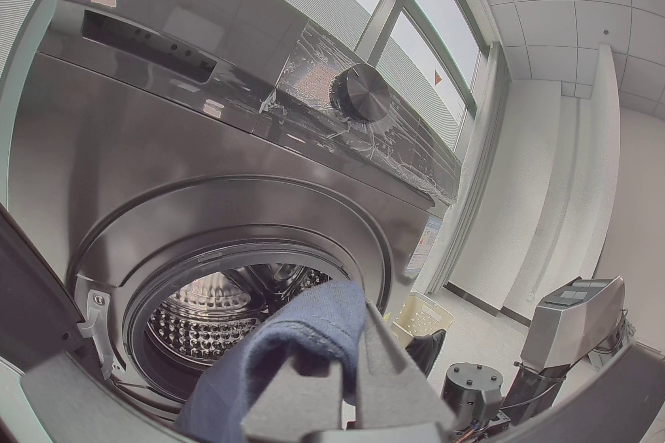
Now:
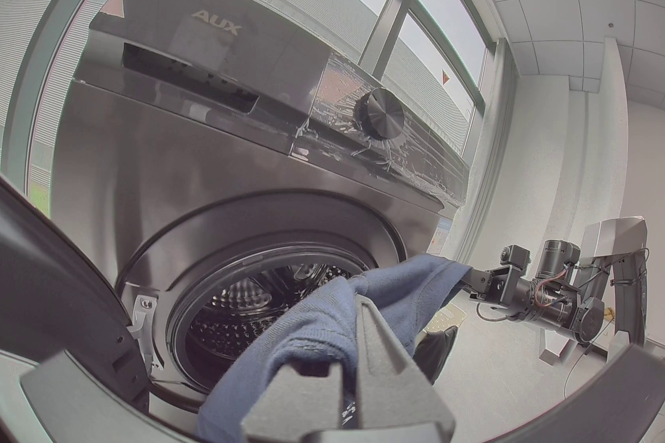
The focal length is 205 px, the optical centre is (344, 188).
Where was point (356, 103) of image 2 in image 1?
[334, 79]
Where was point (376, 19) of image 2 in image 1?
[369, 16]
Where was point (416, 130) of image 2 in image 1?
[403, 116]
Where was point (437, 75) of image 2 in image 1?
[428, 76]
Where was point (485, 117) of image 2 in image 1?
[476, 119]
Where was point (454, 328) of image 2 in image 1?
[441, 332]
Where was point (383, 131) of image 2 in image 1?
[365, 112]
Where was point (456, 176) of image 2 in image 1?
[447, 171]
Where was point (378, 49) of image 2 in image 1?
[370, 47]
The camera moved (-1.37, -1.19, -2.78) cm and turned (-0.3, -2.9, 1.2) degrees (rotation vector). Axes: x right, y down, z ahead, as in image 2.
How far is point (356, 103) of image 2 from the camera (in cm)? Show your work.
In image 1: (334, 79)
Lens distortion: too large to triangulate
Depth by eye ≈ 20.7 cm
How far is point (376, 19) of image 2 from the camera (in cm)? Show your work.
In image 1: (369, 16)
Lens distortion: too large to triangulate
Depth by eye ≈ 106.1 cm
